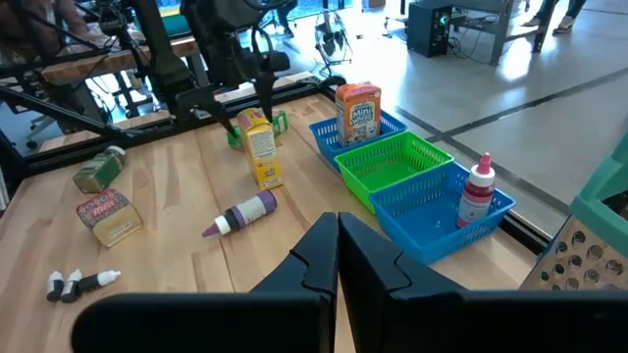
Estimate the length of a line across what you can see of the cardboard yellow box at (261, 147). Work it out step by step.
Real size ~ 4.7 cm
Endpoints: (245, 151), (274, 145)
Size in the image = sqrt((274 - 245)**2 + (151 - 145)**2) = 30 px
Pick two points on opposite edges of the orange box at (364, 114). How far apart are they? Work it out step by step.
Real size ~ 7.9 cm
Endpoints: (337, 114), (380, 114)
Size in the image = 380 - 337 = 43 px
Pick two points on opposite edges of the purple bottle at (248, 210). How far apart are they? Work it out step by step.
Real size ~ 11.8 cm
Endpoints: (202, 234), (274, 198)
Size in the image = sqrt((274 - 202)**2 + (234 - 198)**2) = 80 px
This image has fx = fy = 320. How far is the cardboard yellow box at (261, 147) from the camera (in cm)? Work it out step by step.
Distance from the camera = focal length * real size / size in the image = 320 * 4.7 / 30 = 50.1 cm
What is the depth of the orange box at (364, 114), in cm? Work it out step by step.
Distance from the camera = focal length * real size / size in the image = 320 * 7.9 / 43 = 58.8 cm
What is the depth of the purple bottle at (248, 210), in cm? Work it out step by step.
Distance from the camera = focal length * real size / size in the image = 320 * 11.8 / 80 = 47.2 cm
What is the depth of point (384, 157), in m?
0.56
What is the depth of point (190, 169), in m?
0.65
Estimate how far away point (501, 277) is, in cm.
37.8
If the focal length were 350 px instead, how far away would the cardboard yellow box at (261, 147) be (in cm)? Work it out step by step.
Distance from the camera = focal length * real size / size in the image = 350 * 4.7 / 30 = 54.8 cm
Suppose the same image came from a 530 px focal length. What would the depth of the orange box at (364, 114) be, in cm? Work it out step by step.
Distance from the camera = focal length * real size / size in the image = 530 * 7.9 / 43 = 97.4 cm
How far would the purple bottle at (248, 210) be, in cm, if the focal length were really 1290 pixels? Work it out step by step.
Distance from the camera = focal length * real size / size in the image = 1290 * 11.8 / 80 = 190.3 cm
